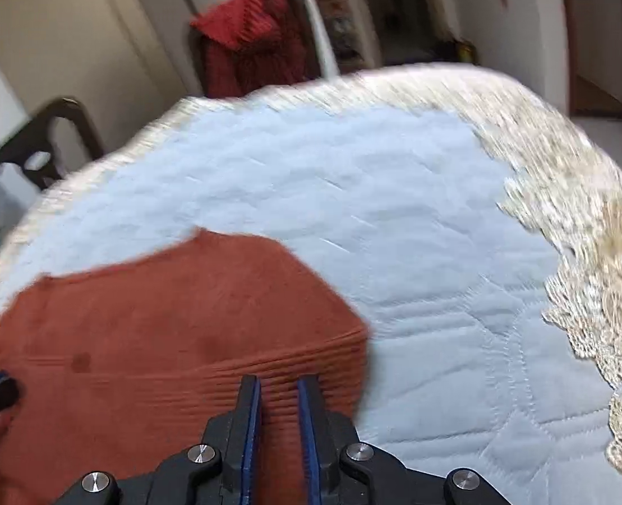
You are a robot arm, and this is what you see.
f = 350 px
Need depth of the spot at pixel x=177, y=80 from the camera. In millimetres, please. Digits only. 892
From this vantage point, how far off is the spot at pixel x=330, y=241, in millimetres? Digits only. 188
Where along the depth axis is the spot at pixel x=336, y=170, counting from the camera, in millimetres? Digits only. 239
